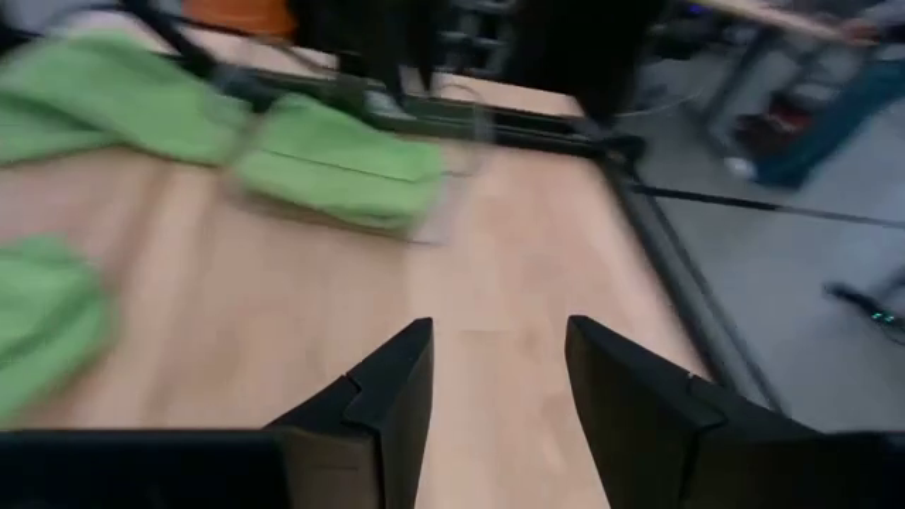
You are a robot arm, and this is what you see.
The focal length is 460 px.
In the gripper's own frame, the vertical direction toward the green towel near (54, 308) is down.
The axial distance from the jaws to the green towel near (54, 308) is 8 inches.
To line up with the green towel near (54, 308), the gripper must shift left.
